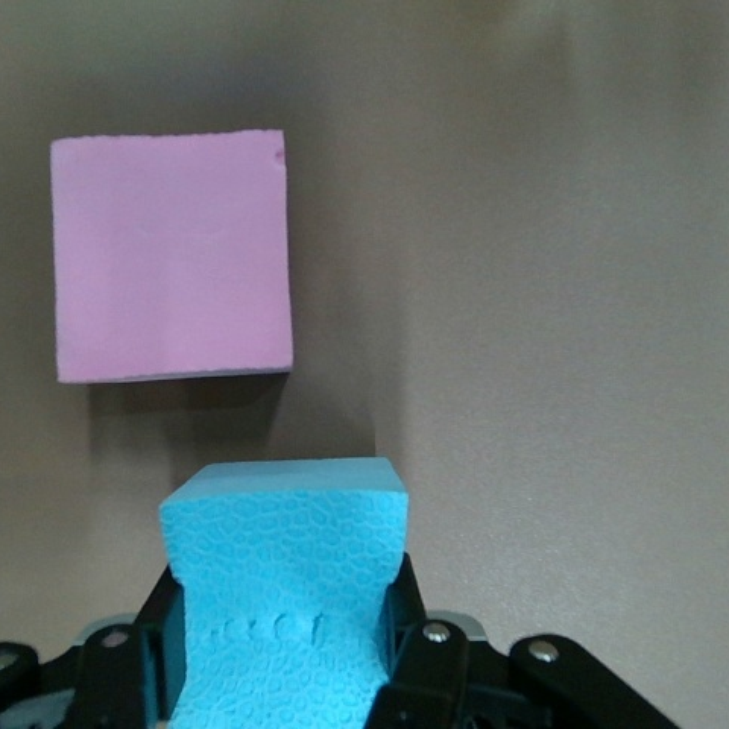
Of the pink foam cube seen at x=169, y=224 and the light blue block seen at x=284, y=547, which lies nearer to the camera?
the light blue block
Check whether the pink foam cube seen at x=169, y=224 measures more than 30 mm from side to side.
yes
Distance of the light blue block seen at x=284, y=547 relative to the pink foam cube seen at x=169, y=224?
8.6 cm
